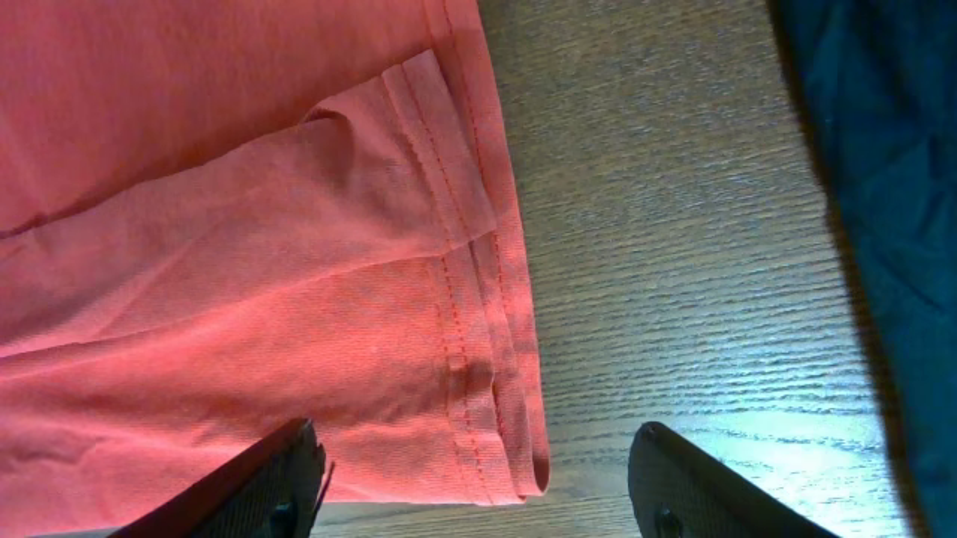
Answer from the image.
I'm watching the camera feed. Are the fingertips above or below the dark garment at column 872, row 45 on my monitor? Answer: below
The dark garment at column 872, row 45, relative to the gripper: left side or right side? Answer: right
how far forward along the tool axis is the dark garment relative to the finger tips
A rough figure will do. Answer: 0.06 meters
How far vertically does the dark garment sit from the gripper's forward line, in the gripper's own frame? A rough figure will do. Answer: 0.07 meters up
